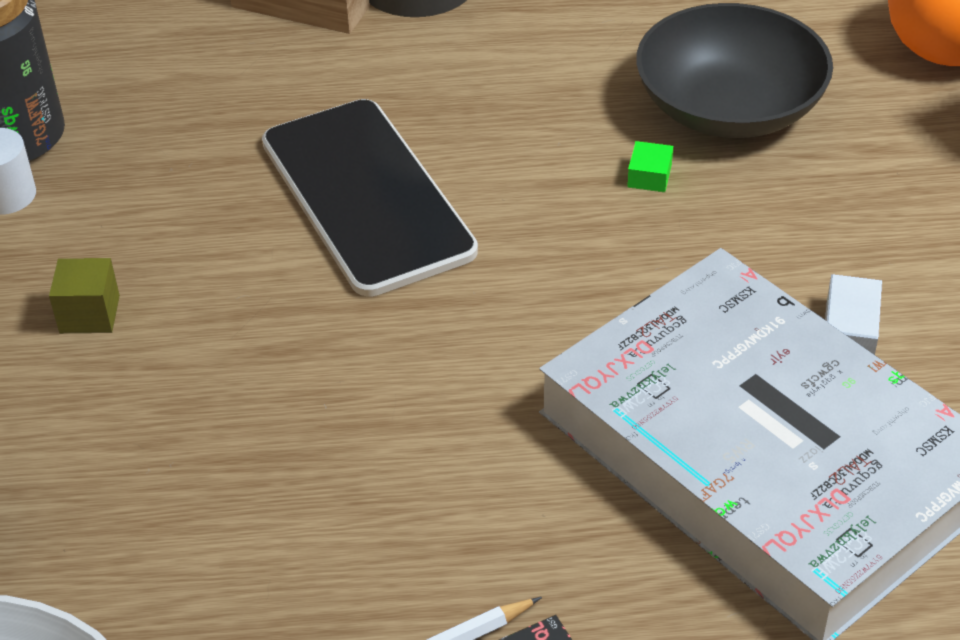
camera range to the bowl at x=734, y=68 ... 1.047 m
the phone at x=369, y=197 distance to camera ... 0.966 m
the block at x=84, y=295 or the spot at x=329, y=44 in front ... the block at x=84, y=295
